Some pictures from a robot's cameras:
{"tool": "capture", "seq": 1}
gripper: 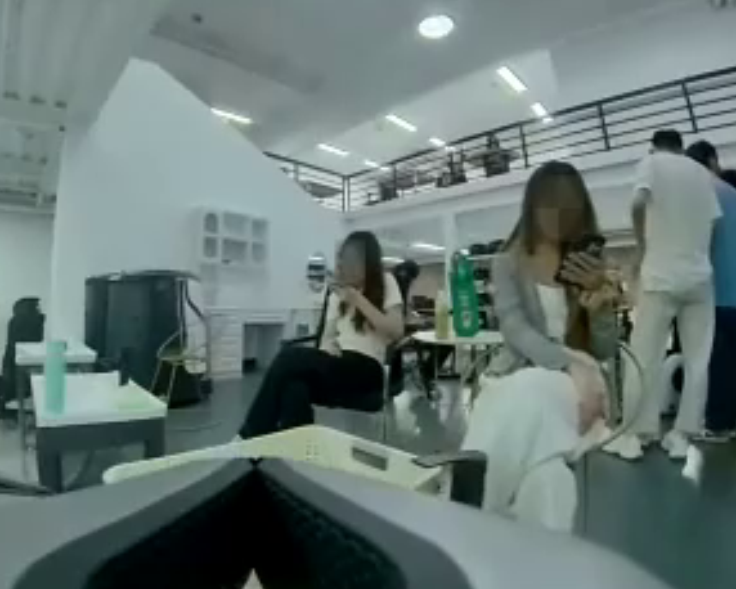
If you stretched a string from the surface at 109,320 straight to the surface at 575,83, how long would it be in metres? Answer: 6.49 metres
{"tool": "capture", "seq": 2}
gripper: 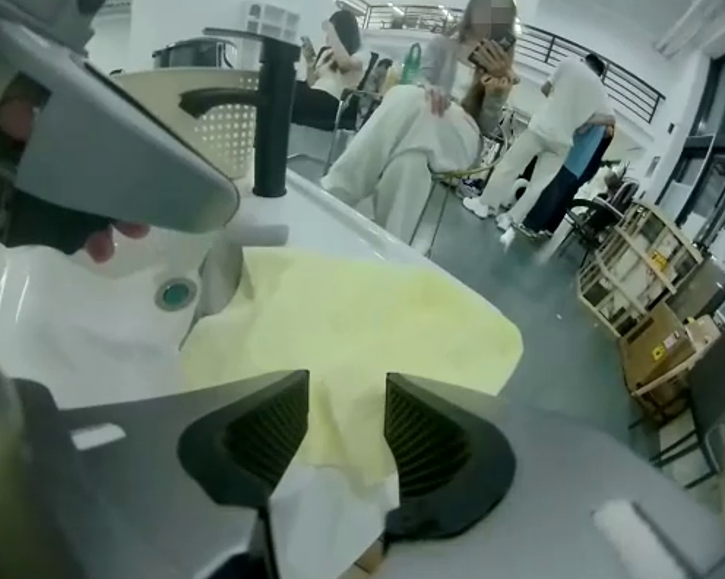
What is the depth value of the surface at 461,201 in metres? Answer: 1.92 metres
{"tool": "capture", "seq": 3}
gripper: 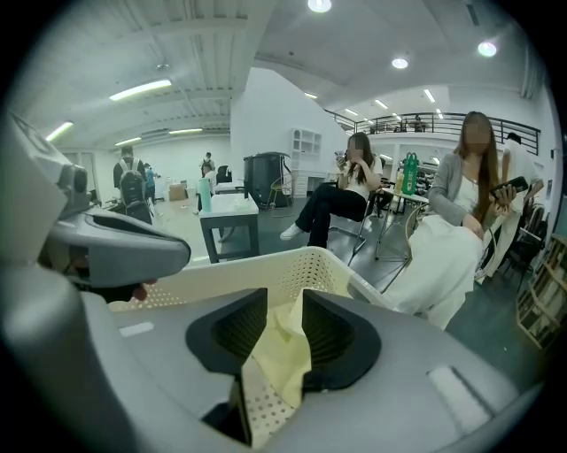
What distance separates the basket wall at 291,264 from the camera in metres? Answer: 0.24 metres
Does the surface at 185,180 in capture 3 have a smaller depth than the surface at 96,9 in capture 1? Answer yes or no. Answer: No
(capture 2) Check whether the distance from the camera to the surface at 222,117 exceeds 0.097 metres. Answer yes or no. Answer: Yes
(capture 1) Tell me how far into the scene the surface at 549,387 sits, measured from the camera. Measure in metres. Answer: 0.80 metres
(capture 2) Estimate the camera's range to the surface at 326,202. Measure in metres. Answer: 0.26 metres
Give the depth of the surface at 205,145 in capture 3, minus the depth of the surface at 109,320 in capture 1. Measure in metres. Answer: 1.62 metres
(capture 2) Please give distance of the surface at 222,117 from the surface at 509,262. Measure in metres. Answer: 1.66 metres
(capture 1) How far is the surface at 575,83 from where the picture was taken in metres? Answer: 5.12 metres
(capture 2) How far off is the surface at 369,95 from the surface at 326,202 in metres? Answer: 1.49 metres
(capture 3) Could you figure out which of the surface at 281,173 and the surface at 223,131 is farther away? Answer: The surface at 223,131
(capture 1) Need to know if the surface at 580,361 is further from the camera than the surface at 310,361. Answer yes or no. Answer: No
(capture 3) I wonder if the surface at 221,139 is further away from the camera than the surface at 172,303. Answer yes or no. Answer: Yes
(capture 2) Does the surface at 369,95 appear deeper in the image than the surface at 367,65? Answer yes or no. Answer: Yes
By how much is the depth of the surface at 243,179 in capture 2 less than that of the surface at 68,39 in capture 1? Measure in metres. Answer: 1.49 metres
